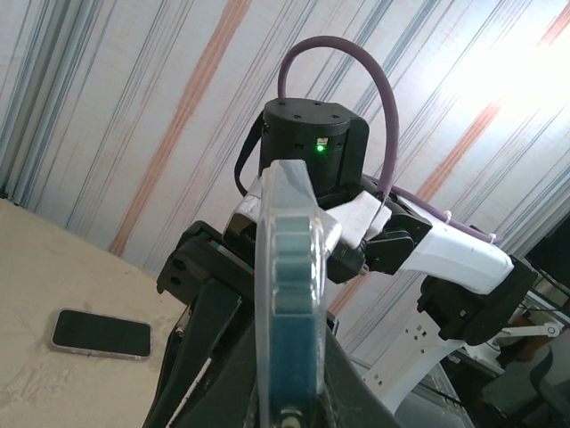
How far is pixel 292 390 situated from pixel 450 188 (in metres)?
0.79

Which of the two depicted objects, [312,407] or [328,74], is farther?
[328,74]

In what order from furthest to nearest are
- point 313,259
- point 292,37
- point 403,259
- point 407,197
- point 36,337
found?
point 292,37
point 36,337
point 407,197
point 403,259
point 313,259

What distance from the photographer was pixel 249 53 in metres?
0.66

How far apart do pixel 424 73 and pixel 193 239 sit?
0.66 metres

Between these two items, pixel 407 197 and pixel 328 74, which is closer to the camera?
pixel 407 197

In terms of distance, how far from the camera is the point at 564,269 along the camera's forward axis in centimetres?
81.1

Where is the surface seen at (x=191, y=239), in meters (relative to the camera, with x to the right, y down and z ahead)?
(-0.047, 0.015, 0.183)

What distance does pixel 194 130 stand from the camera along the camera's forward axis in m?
0.71

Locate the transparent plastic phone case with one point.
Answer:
(285, 192)

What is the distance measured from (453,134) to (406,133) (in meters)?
0.10

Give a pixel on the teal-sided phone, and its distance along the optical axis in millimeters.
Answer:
(102,334), 550 millimeters

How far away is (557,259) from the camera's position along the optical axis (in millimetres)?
811

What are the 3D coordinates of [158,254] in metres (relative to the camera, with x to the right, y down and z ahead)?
(-0.288, 0.100, 0.808)

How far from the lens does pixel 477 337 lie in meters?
0.42

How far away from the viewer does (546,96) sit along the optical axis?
27.13 inches

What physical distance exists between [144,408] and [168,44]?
0.62m

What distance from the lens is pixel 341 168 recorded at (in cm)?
23.3

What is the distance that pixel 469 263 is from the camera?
1.170 feet
